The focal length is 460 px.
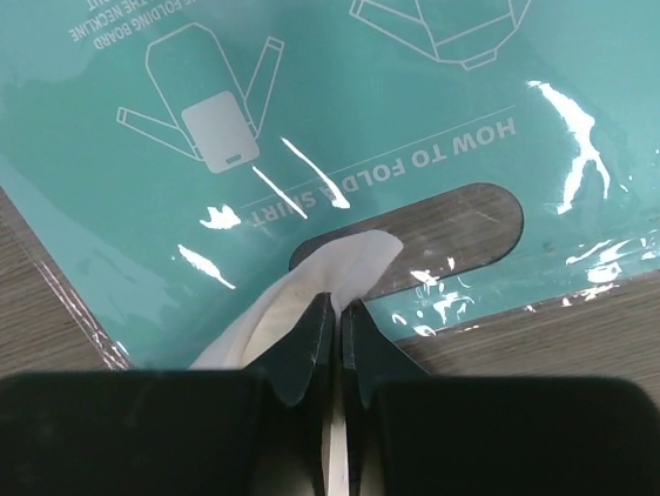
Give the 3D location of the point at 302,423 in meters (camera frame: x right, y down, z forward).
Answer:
(-0.004, 0.028, 0.073)

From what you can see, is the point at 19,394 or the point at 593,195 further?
the point at 593,195

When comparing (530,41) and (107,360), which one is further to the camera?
(107,360)

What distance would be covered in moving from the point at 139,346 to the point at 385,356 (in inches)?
5.40

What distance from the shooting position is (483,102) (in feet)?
0.446

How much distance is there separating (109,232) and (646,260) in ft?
0.621

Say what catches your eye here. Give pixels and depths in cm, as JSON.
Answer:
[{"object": "teal folding board", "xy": [322, 72], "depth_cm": 13.8}]

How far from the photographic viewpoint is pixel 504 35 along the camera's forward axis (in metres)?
0.127

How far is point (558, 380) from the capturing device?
0.034 meters

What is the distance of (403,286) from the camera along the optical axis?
0.166 meters

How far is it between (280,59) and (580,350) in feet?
0.489

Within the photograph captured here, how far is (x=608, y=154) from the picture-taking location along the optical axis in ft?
0.452

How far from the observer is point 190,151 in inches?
6.04

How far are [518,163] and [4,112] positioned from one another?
0.169 metres

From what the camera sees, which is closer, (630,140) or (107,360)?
(630,140)

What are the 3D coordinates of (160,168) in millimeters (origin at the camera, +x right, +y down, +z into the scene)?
(-57, -27, 157)

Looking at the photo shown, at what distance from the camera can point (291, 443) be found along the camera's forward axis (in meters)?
0.062

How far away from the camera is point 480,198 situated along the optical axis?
149 mm
